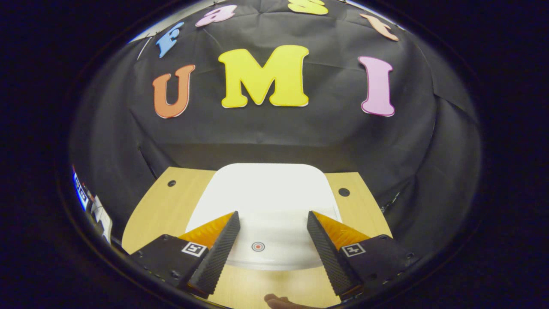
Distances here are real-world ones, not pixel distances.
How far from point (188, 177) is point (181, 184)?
66mm

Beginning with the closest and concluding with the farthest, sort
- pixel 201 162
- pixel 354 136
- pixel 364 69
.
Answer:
pixel 364 69 < pixel 354 136 < pixel 201 162

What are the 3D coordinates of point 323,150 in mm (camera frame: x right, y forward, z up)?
(208, 576, 41)

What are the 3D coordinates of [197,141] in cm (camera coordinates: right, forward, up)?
(-38.5, 59.2, 9.3)

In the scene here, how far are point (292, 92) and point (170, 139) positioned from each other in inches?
26.72

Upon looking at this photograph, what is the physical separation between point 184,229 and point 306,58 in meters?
0.867

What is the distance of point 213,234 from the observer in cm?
9.5

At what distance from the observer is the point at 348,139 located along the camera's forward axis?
0.525 meters

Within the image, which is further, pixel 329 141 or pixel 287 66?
pixel 329 141

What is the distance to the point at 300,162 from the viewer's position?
63.2 cm

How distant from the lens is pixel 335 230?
10.2 cm

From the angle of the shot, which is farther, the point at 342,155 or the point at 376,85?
the point at 342,155

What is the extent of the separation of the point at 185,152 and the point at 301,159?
61.5 centimetres

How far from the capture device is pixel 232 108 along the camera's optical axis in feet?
1.676

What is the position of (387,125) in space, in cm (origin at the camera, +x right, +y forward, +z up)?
(50.0, 44.4, 16.8)

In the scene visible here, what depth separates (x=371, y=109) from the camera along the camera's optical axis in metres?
0.412

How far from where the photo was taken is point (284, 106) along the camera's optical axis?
1.613 ft

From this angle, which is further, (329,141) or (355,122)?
(329,141)

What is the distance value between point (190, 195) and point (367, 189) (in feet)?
2.806

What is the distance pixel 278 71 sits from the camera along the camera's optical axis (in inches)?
15.96

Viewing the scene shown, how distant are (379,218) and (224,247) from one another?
1.958 feet

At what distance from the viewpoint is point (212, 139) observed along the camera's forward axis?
0.586m

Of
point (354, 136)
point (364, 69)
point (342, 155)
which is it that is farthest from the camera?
point (342, 155)
